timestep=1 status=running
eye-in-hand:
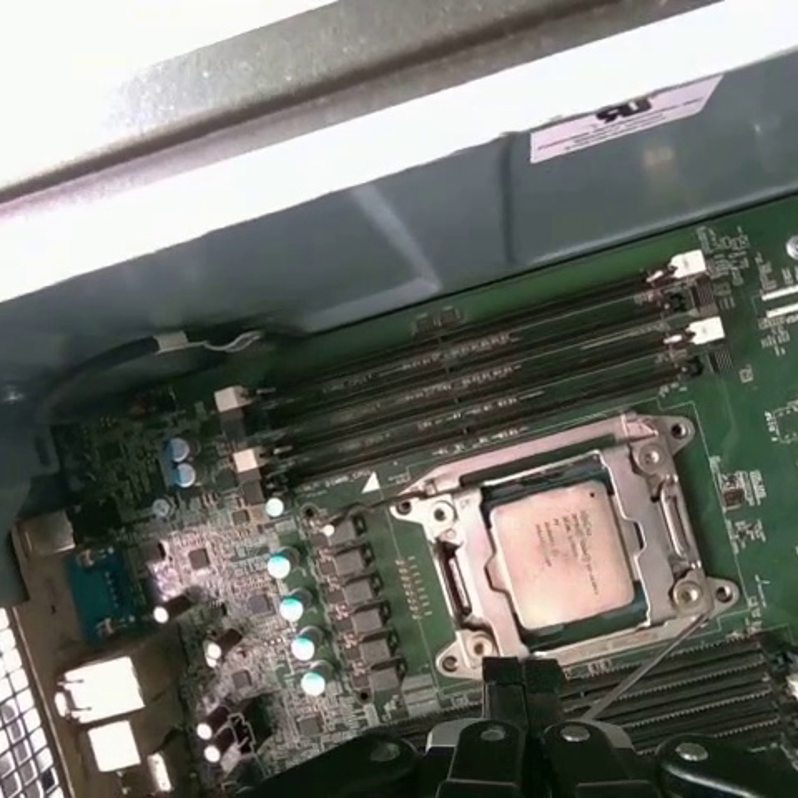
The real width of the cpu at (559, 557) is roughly 40 millimeters.
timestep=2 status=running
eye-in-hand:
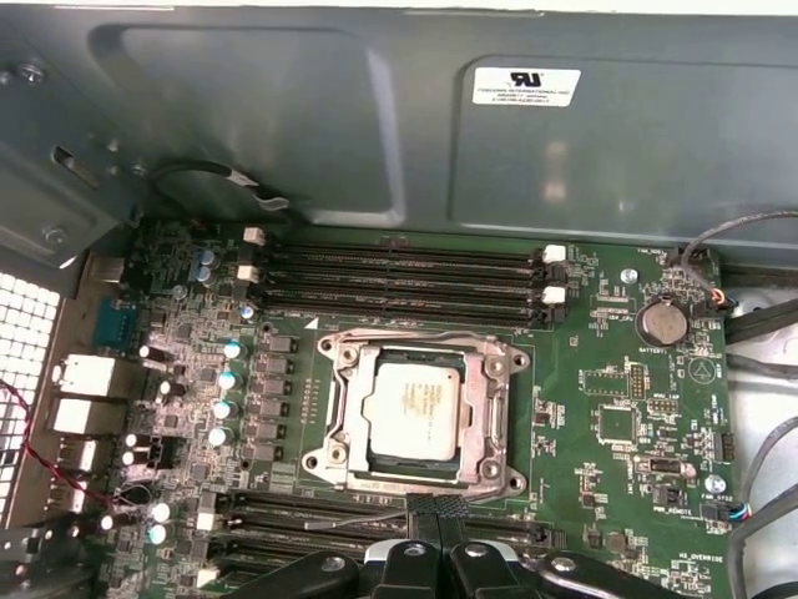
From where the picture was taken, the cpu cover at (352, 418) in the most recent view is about 229 millimeters away.
